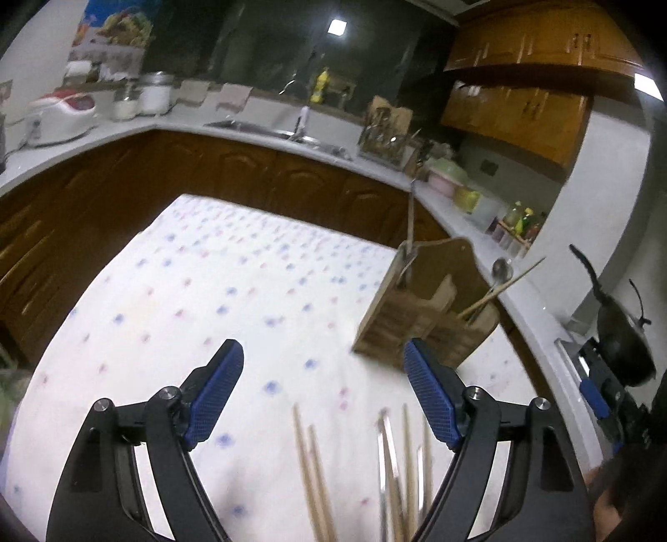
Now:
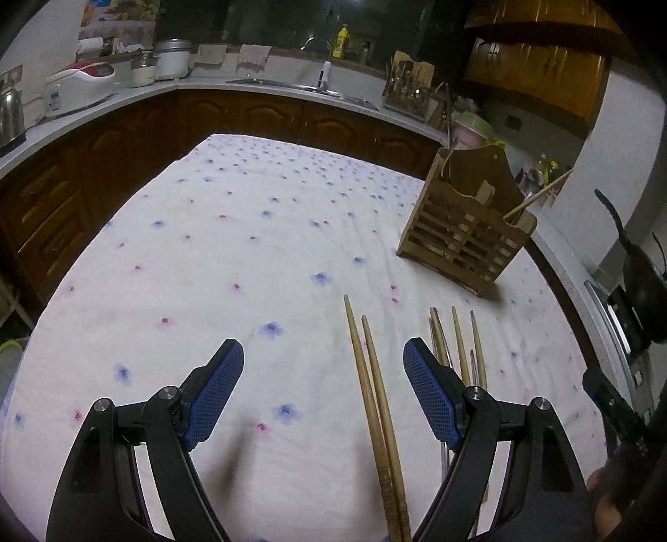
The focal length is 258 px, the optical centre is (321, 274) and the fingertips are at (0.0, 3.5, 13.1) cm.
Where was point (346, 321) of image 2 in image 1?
[293, 431]
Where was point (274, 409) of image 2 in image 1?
[228, 507]
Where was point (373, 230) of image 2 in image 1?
[329, 324]
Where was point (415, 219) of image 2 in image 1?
[370, 320]
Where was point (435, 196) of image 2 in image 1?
[390, 304]
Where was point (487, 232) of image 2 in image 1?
[444, 333]
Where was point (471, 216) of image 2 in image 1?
[428, 320]
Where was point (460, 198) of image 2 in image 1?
[417, 306]
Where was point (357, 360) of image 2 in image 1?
[301, 468]
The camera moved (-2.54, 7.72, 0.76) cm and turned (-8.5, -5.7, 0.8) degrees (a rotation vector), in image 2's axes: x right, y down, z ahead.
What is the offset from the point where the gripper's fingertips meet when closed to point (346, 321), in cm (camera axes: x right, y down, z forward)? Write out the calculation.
In image 1: (293, 431)
Lens distortion: too large to triangulate
Estimated depth ≈ 23.3 cm
Right of the camera ≈ 2.3 cm
Down from the camera ≈ 4.4 cm
Offset = (right, down, depth) - fingertips = (2.3, 4.4, 23.3) - (0.0, 3.5, 13.1) = (2.3, 0.9, 10.2) cm
Between the fingers? no
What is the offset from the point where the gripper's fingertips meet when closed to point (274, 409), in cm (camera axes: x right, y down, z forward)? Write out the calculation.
In image 1: (228, 507)
Lens distortion: too large to triangulate
Estimated depth ≈ 16.1 cm
Right of the camera ≈ -3.3 cm
Down from the camera ≈ 9.5 cm
Offset = (right, down, depth) - fingertips = (-3.3, 9.5, 16.1) - (0.0, 3.5, 13.1) = (-3.3, 6.0, 3.0) cm
Between the fingers? no
